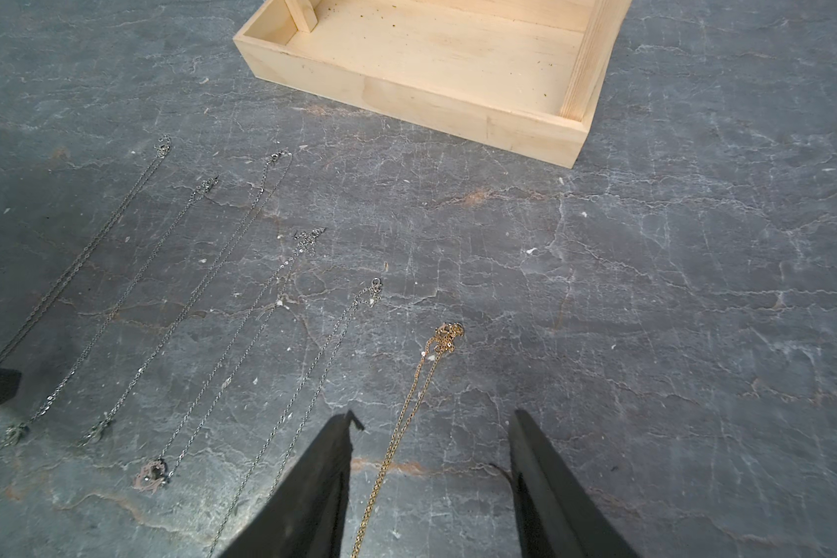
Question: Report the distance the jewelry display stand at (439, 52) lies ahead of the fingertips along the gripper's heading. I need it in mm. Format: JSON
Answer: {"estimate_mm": 299}

